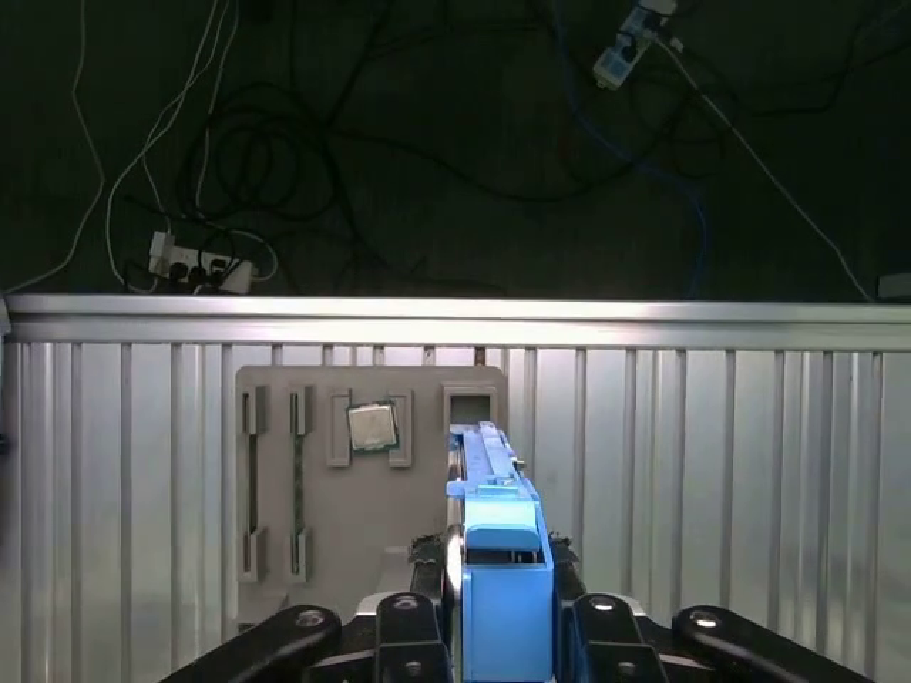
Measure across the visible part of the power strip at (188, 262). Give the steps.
Actual span ≈ 23.1 cm
Opposite edges: (150, 250), (251, 284)
Span in the image = √((251 − 150)² + (284 − 250)²) = 107 px
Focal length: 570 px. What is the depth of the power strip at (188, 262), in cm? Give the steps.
Distance from the camera = focal length × actual span ÷ span in the image = 570 × 23.1 ÷ 107 = 123.1 cm
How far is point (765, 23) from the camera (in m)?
1.240
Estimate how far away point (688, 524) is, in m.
0.445
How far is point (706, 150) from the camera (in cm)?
124.8
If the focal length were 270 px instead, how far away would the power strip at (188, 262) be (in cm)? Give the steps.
Distance from the camera = focal length × actual span ÷ span in the image = 270 × 23.1 ÷ 107 = 58.3 cm
